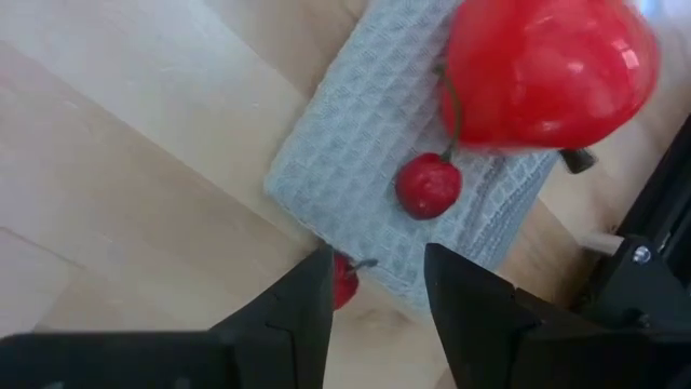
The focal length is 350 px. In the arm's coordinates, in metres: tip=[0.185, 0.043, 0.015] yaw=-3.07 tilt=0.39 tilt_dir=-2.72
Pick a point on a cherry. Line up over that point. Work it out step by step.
Cherry: at (428, 186)
Where the gripper would land: (358, 239)
Offset right in the picture ≈ 0.020 m
Offset up in the picture ≈ 0.020 m
Picture right, in the arm's axes = (cos(yaw), sin(yaw)) = (cos(-3.07), sin(-3.07)) = (-0.997, -0.072)
Picture up, in the arm's axes = (-sin(yaw), cos(yaw)) = (0.072, -0.997)
Move = offset right × picture right + offset up × picture up = 0.020 × (-0.997, -0.072) + 0.020 × (0.072, -0.997) = (-0.018, -0.021) m
Target = tip + move = (0.185, 0.043) + (-0.018, -0.021) = (0.167, 0.022) m
Length of the move = √((-0.018)² + (-0.021)²) = 0.028 m
Already lined up (within 0.02 m)? 0.028 ≥ 0.02, so no
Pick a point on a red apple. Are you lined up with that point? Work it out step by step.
Red apple: at (545, 70)
Where the gripper would land: (358, 239)
Offset right in the picture ≈ 0.040 m
Offset up in the picture ≈ 0.055 m
Picture right, in the arm's axes = (cos(yaw), sin(yaw)) = (cos(-3.07), sin(-3.07)) = (-0.997, -0.072)
Picture up, in the arm's axes = (-sin(yaw), cos(yaw)) = (0.072, -0.997)
Move = offset right × picture right + offset up × picture up = 0.040 × (-0.997, -0.072) + 0.055 × (0.072, -0.997) = (-0.036, -0.058) m
Target = tip + move = (0.185, 0.043) + (-0.036, -0.058) = (0.149, -0.015) m
Length of the move = √((-0.036)² + (-0.058)²) = 0.068 m
Lined up (within 0.02 m)? 0.068 ≥ 0.02, so no
